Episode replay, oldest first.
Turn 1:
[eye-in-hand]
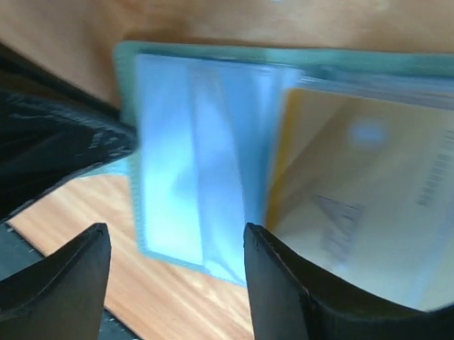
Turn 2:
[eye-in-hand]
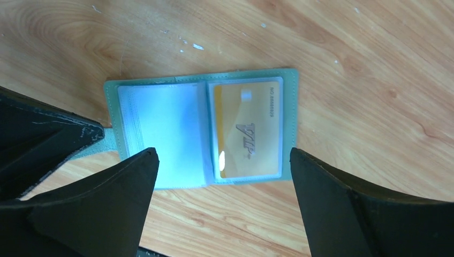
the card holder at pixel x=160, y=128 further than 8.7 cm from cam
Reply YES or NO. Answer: YES.
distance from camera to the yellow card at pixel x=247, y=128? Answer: Around 19.8 cm.
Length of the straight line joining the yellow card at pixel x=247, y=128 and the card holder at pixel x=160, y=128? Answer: Around 7.3 cm.
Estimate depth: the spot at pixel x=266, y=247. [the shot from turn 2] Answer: Around 25.6 cm.
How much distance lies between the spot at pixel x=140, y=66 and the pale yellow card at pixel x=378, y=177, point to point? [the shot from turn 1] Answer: Around 9.5 cm.
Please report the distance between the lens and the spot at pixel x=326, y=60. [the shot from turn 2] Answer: Around 19.1 cm.
